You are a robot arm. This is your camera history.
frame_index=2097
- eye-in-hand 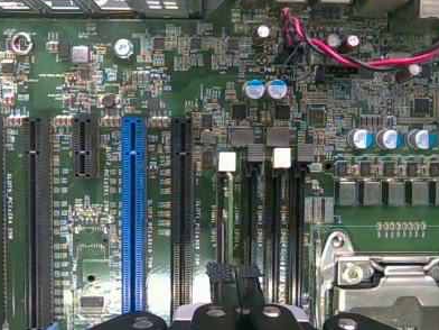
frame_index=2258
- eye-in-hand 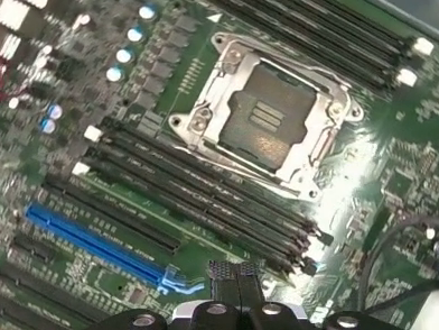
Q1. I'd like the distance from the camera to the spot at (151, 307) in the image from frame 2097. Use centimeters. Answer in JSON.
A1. {"value_cm": 19.7}

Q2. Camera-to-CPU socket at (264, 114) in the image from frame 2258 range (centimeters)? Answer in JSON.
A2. {"value_cm": 26.9}

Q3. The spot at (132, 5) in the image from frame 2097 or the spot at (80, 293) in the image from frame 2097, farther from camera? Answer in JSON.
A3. {"value": "spot at (80, 293) in the image from frame 2097"}

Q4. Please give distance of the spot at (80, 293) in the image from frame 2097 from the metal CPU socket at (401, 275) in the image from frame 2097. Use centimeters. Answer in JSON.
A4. {"value_cm": 14.0}

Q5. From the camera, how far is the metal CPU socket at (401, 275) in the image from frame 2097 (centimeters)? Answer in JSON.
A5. {"value_cm": 19.2}

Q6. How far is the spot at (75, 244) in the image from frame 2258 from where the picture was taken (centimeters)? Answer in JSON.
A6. {"value_cm": 27.6}

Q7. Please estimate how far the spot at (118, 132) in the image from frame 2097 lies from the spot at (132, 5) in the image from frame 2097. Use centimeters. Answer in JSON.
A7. {"value_cm": 5.4}

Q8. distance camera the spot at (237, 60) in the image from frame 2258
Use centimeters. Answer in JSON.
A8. {"value_cm": 26.2}

